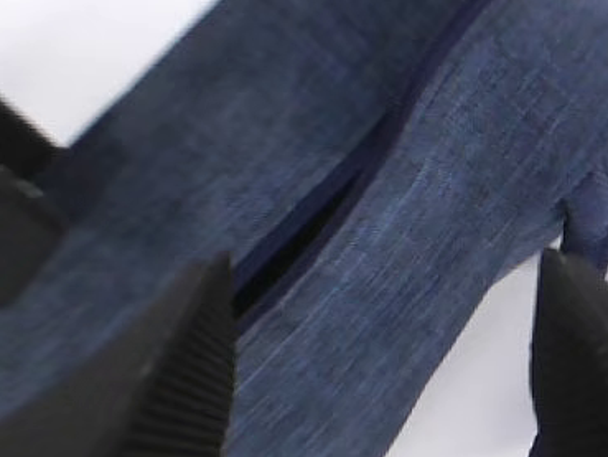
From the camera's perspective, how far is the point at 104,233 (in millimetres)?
200

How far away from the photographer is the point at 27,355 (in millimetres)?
200

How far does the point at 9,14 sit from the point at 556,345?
1.182 ft

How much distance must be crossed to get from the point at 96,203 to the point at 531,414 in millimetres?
260

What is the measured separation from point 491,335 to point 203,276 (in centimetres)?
30.0

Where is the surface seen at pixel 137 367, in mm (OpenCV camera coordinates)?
(-17, 15, 91)

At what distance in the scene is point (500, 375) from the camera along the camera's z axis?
15.28 inches

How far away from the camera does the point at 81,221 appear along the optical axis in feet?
0.662

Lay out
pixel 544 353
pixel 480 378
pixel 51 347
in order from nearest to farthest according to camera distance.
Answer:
pixel 544 353 < pixel 51 347 < pixel 480 378

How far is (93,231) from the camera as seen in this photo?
0.201m

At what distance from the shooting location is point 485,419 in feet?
1.271

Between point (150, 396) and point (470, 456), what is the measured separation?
1.068ft

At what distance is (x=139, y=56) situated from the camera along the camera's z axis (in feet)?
1.299

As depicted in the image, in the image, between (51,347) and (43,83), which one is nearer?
(51,347)

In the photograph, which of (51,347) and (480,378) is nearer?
(51,347)

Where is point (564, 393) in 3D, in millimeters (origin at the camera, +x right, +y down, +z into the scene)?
(34, 21, 106)

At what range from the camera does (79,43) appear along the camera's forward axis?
1.304 feet

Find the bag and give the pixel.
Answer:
(402, 122)
